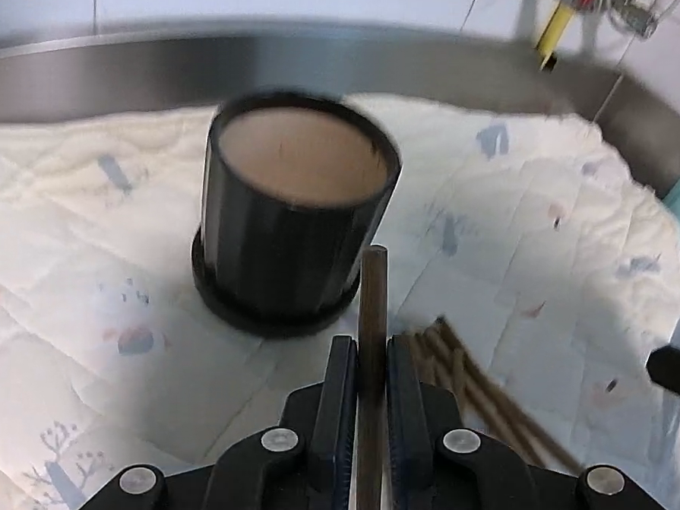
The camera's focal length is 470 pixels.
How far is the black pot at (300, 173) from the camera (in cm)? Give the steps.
True span ≈ 14.8 cm
Opposite edges: (239, 327), (324, 97)
Apparent span = √((324 − 239)² + (327 − 97)²) = 245 px
Distance from the camera = focal length × true span ÷ apparent span = 470 × 14.8 ÷ 245 = 28.4 cm
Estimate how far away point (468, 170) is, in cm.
45.6
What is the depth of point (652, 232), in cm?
46.5
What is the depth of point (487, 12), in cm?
42.6
